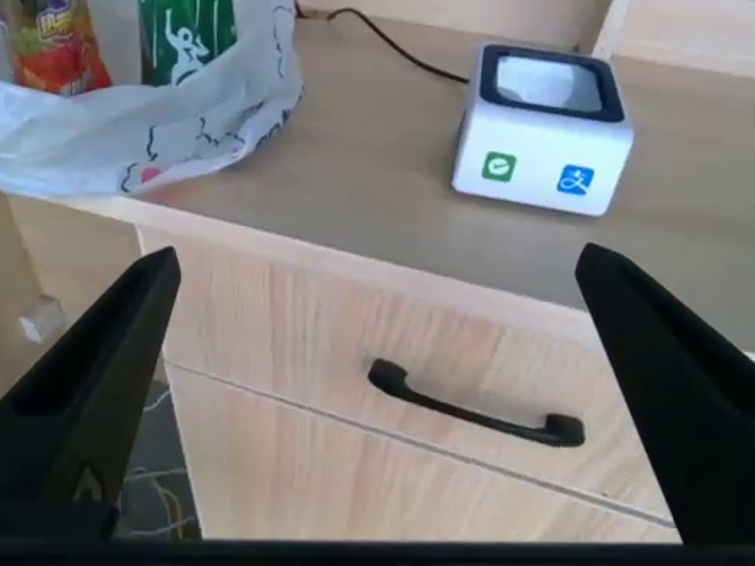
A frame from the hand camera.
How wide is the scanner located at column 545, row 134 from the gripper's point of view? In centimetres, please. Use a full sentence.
The true width of the scanner located at column 545, row 134 is 9.6 cm.
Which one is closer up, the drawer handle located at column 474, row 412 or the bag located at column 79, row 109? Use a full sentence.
Weighing the drawer handle located at column 474, row 412 against the bag located at column 79, row 109 for camera distance, the nearer is the bag.
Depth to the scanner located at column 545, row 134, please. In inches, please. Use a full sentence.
The scanner located at column 545, row 134 lies at roughly 11.8 in from the camera.
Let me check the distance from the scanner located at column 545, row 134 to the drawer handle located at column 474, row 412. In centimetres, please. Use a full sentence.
The drawer handle located at column 474, row 412 lies at a distance from the scanner located at column 545, row 134 of about 16.9 cm.
